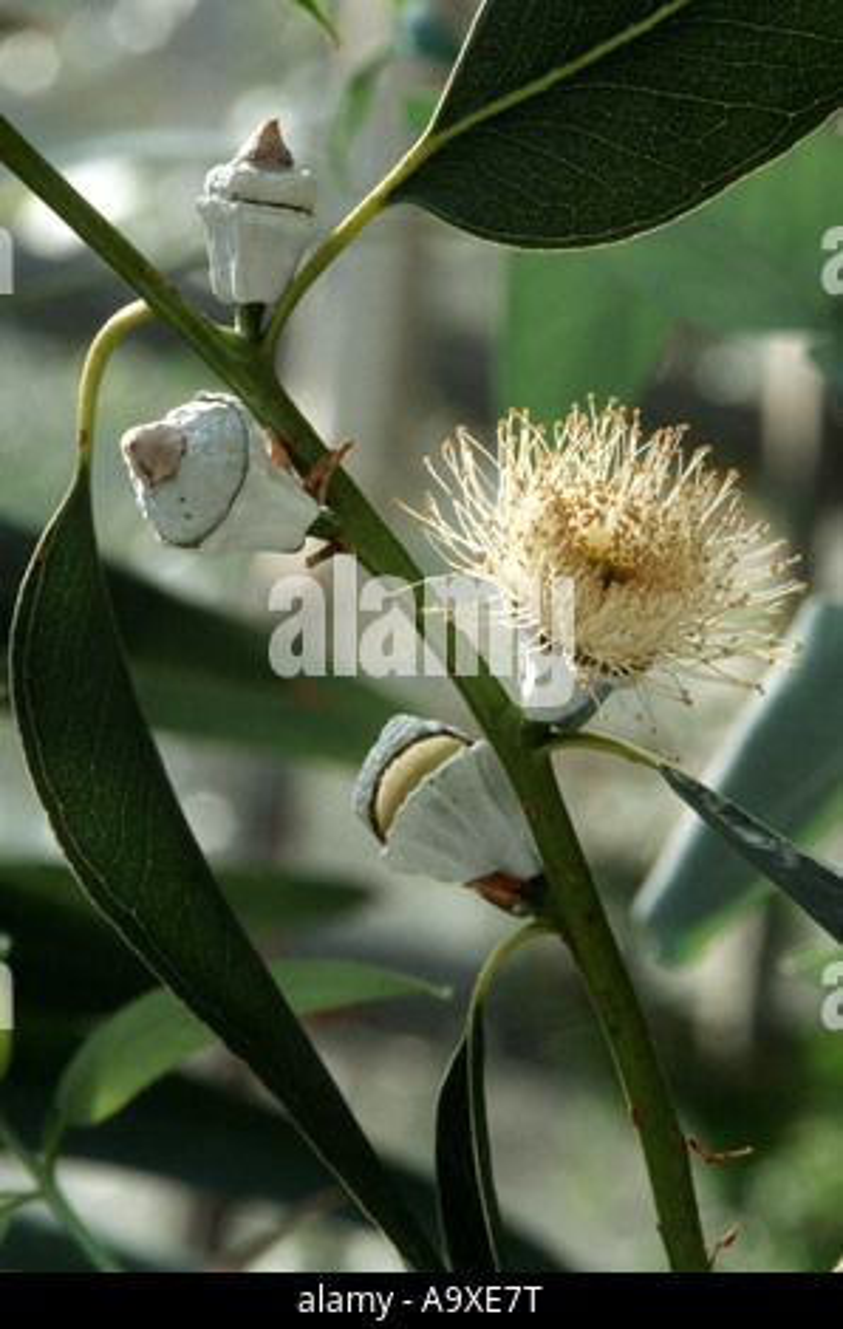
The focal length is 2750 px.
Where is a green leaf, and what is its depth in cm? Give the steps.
Location: (159, 852)
Endpoints: (24, 586), (414, 1265)
Size in the image = sqrt((414 - 24)**2 + (1265 - 586)**2) = 783 px
Actual size ~ 8.6 cm
Depth = focal length * actual size / size in the image = 2750 * 8.6 / 783 = 30.2 cm
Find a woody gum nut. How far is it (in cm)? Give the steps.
Location: (216, 482)
Endpoints: (131, 431), (304, 538)
Size in the image = sqrt((304 - 131)**2 + (538 - 431)**2) = 203 px
Actual size ~ 2.1 cm
Depth = focal length * actual size / size in the image = 2750 * 2.1 / 203 = 28.4 cm
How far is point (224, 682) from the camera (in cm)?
50.0
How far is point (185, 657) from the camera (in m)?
0.494
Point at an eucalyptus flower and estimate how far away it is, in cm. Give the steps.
Location: (615, 549)
Endpoints: (428, 459), (796, 646)
Size in the image = sqrt((796 - 428)**2 + (646 - 459)**2) = 413 px
Actual size ~ 4.9 cm
Depth = focal length * actual size / size in the image = 2750 * 4.9 / 413 = 32.6 cm
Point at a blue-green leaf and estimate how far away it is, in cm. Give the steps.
Location: (185, 1036)
Endpoints: (57, 1087), (417, 979)
Size in the image = sqrt((417 - 57)**2 + (1087 - 979)**2) = 376 px
Actual size ~ 5.4 cm
Depth = focal length * actual size / size in the image = 2750 * 5.4 / 376 = 39.5 cm
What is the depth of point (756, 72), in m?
0.291
